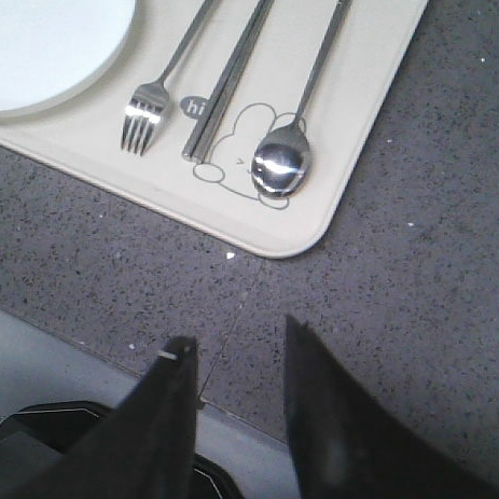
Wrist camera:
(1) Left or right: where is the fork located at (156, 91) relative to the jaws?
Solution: Left.
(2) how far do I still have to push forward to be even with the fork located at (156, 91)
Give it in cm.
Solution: 26.7 centimeters.
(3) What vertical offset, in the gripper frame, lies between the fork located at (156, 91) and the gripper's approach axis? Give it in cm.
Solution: Up 3.2 centimeters.
